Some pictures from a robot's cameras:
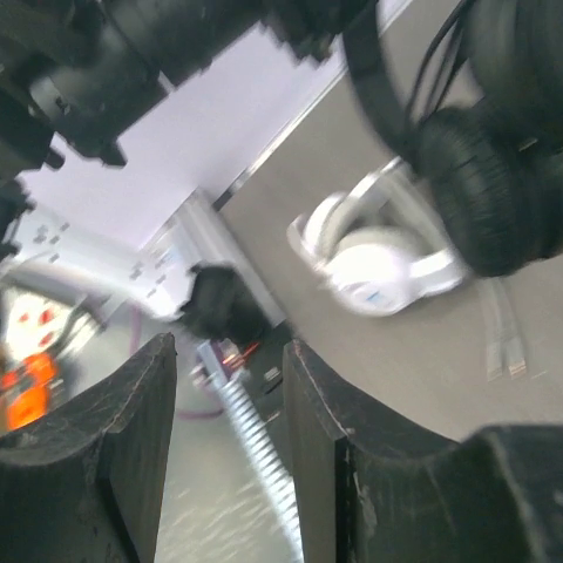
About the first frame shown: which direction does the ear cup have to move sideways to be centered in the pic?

left

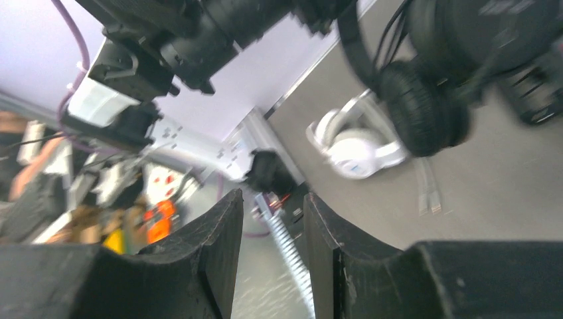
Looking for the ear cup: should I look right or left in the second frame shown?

right

